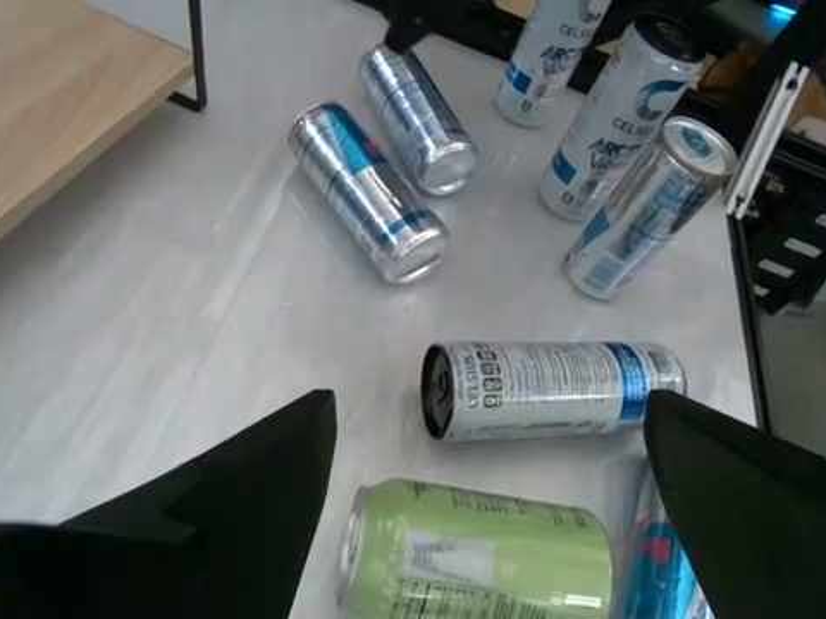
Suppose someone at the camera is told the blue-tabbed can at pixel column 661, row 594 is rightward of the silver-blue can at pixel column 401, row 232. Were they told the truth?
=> yes
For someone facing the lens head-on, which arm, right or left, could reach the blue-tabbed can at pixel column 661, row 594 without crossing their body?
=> left
